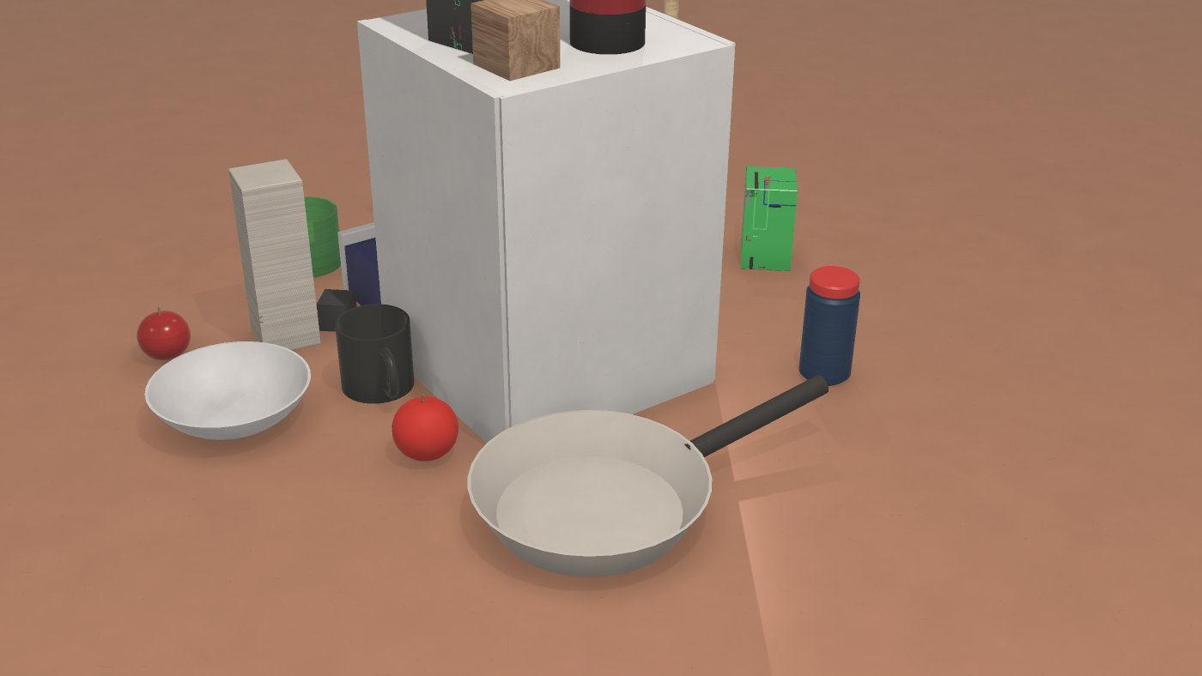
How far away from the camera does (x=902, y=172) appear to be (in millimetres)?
2083

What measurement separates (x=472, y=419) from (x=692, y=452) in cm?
25.3

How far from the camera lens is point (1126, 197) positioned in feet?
6.58

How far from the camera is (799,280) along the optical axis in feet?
5.80

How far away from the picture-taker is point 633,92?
1.30m

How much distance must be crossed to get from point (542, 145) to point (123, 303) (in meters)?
0.72

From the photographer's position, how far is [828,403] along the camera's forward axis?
151.4cm

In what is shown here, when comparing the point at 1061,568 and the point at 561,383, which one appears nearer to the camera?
the point at 1061,568

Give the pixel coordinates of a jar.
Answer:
[829, 324]

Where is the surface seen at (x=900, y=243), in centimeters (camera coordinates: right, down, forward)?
(41.8, -13.2, 186.8)

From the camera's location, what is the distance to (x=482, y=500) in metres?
1.31

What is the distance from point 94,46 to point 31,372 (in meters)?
1.22

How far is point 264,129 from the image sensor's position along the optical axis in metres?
2.21

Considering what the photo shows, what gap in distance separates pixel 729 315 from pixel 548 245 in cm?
43.3

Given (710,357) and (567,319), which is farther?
(710,357)

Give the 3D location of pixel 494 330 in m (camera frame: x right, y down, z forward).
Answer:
(-0.108, -0.007, 1.347)

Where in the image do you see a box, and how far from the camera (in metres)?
(768, 218), 1.755 metres

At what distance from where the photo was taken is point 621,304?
140.8cm

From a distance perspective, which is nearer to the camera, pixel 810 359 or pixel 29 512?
pixel 29 512
